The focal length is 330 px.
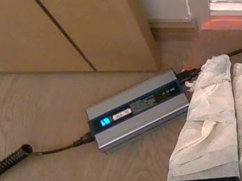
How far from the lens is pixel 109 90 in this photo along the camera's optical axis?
87.2cm

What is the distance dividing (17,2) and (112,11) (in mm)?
170

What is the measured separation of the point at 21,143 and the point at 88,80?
0.727 feet

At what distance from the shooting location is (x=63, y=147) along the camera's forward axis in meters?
0.847

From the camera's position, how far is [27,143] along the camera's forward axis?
884 millimetres

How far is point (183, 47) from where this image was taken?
2.796 ft

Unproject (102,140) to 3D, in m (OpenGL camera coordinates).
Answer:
(-0.037, -0.110, -0.754)

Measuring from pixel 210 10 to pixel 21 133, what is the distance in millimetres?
564

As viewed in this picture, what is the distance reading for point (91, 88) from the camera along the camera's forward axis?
0.891 m

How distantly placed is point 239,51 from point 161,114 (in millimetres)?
262

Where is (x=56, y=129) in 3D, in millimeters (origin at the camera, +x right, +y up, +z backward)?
(-153, -97, -874)

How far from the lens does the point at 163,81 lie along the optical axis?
773 mm

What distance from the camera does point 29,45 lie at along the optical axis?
2.584ft

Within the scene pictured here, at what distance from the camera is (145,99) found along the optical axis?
0.769 metres

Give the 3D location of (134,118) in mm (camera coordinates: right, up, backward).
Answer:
(33, -64, -757)

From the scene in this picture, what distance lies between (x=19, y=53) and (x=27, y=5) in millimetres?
212

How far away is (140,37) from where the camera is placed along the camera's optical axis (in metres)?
0.696

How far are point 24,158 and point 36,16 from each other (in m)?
0.359
